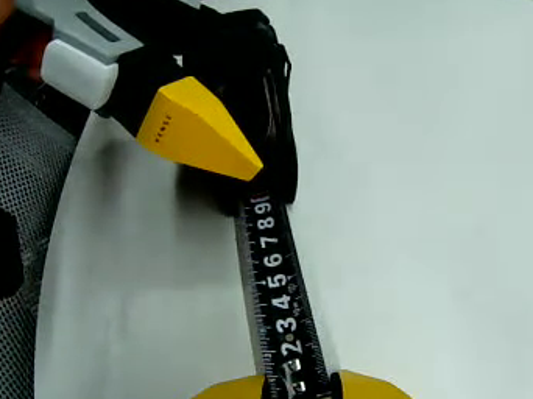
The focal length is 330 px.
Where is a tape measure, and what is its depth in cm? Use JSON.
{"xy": [295, 371], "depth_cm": 10.7}
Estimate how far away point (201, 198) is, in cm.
17.6
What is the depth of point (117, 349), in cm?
13.0
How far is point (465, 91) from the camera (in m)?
0.218
